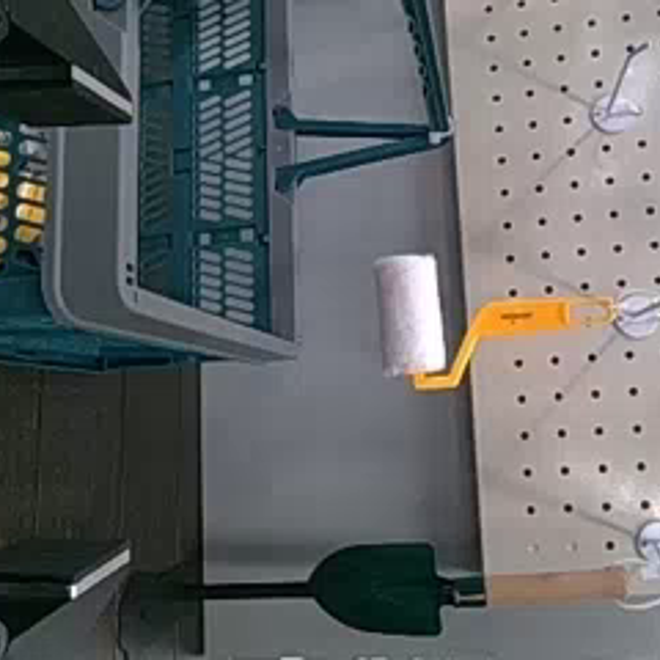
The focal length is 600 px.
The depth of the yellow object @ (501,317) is 40.5 cm.
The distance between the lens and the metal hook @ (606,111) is 49.3 cm.
